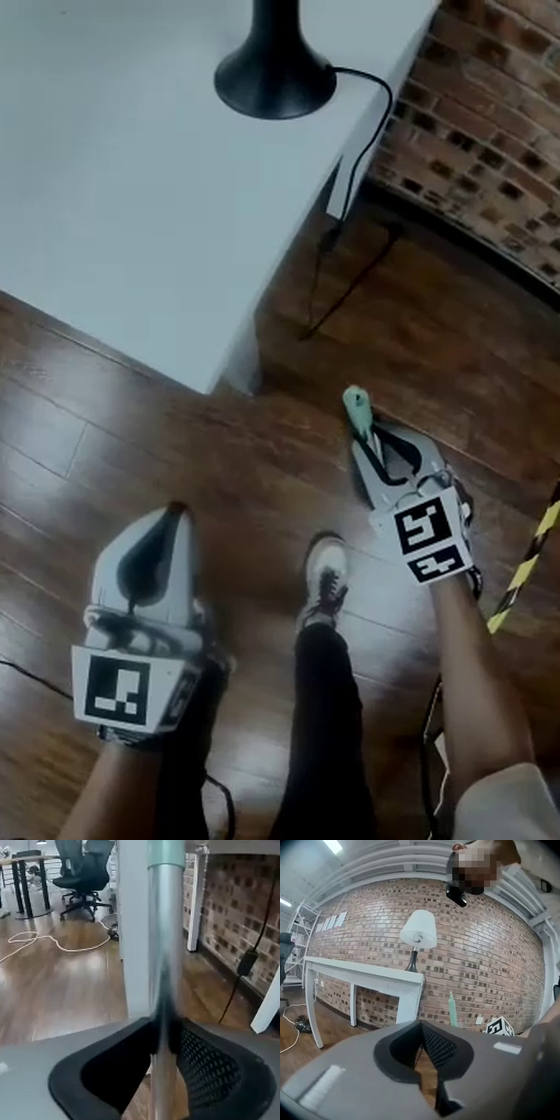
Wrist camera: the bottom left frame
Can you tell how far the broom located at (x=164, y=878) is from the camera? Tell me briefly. Depth: 83 millimeters.
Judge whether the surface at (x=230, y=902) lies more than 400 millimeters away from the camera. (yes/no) yes
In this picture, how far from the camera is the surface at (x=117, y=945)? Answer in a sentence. It's 1297 millimeters away.
